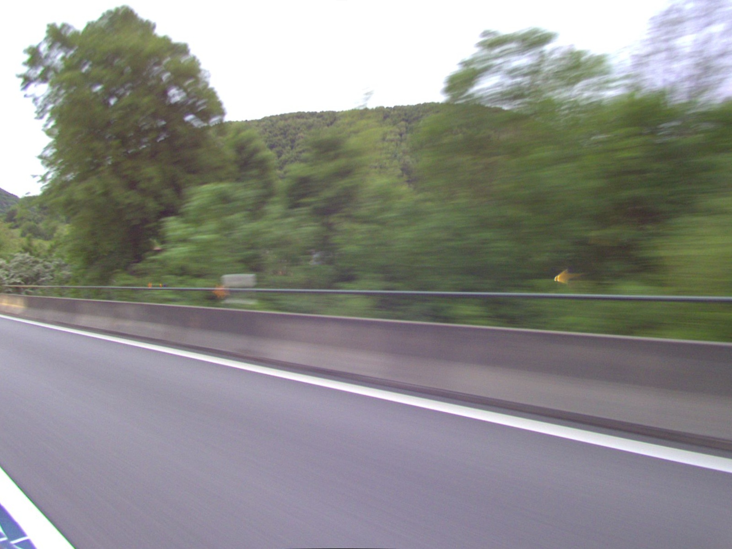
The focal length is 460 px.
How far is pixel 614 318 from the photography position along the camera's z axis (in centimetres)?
1468

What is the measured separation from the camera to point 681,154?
27659 mm

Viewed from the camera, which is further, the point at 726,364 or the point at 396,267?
the point at 396,267

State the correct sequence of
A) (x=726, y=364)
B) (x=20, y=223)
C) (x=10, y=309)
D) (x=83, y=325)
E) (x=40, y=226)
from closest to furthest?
(x=726, y=364), (x=83, y=325), (x=10, y=309), (x=40, y=226), (x=20, y=223)

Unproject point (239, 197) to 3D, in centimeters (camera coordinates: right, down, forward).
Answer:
(-442, -260, 1571)

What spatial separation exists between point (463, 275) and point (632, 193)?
30.3ft

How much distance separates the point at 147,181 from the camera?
23928 millimetres

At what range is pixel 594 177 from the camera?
20068 mm

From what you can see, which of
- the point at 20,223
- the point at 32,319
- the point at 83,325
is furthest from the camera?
the point at 20,223

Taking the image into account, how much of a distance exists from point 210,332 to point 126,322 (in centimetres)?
394

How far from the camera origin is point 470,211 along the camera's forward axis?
675 inches

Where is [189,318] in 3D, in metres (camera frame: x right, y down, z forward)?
(-3.75, 0.92, 9.54)

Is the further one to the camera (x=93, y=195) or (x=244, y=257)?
(x=93, y=195)

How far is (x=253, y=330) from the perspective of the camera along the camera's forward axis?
815cm

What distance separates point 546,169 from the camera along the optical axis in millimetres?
17302

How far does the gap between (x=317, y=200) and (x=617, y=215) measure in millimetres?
16788

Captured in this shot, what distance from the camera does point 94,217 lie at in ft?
76.9

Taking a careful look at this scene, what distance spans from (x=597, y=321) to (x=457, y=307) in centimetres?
456

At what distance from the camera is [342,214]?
68.6 ft

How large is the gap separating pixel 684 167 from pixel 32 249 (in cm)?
5115

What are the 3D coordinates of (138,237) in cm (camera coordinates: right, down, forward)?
(-1373, -215, 2689)

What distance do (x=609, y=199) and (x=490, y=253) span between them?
707 cm

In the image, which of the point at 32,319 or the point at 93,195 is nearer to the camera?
the point at 32,319
